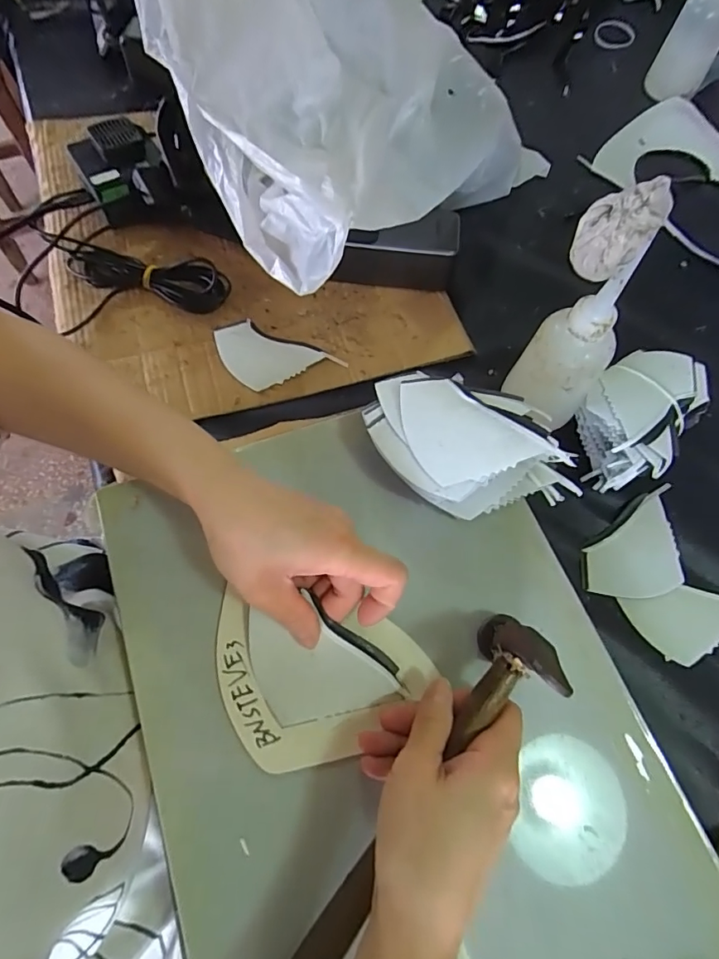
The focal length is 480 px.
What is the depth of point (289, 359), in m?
0.440
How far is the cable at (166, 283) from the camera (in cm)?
45.2
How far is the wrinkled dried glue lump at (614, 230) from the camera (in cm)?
28.4
